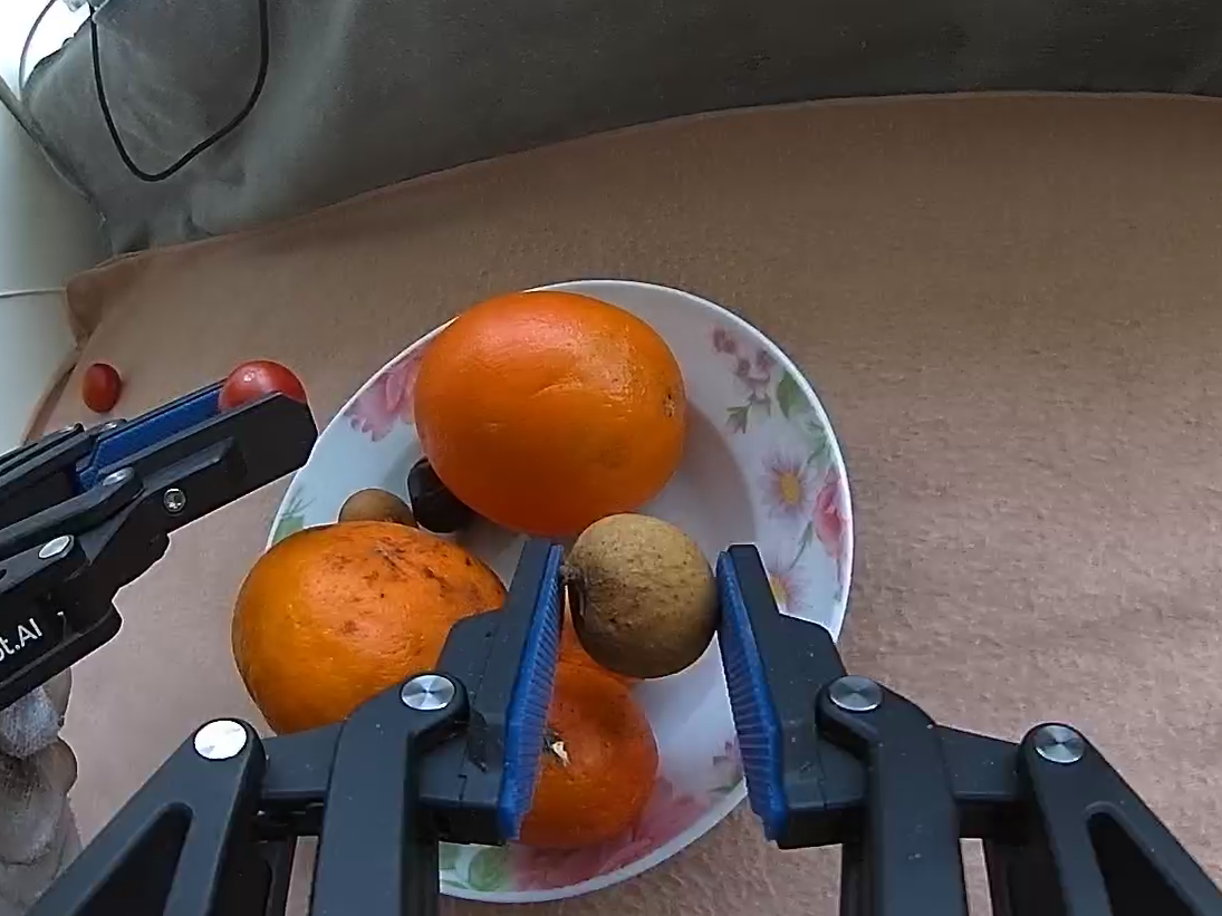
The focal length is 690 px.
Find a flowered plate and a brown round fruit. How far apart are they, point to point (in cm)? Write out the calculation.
Flowered plate: pixel (760, 476), depth ≈ 17.1 cm
Brown round fruit: pixel (636, 578), depth ≈ 11.0 cm
Difference across the image ≈ 3.3 cm
Depth difference = 17.1 - 11.0 = 6.1 cm
Distance = sqrt(difference across the image^2 + depth difference^2) = sqrt(3.3^2 + 6.1^2) = 6.9 cm
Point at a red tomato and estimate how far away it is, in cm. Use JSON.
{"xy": [258, 376], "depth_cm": 14.9}
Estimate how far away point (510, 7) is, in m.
0.233
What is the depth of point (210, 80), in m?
0.289
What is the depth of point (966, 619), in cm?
14.7
